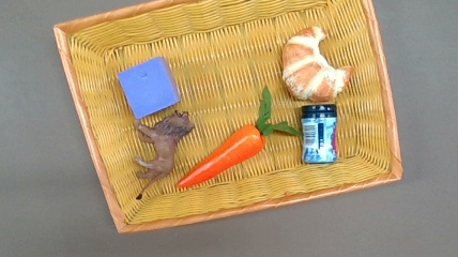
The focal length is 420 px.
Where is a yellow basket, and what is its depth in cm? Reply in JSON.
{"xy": [97, 145], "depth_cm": 53.1}
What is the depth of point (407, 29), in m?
0.562
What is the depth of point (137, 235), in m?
0.608
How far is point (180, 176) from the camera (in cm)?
59.5
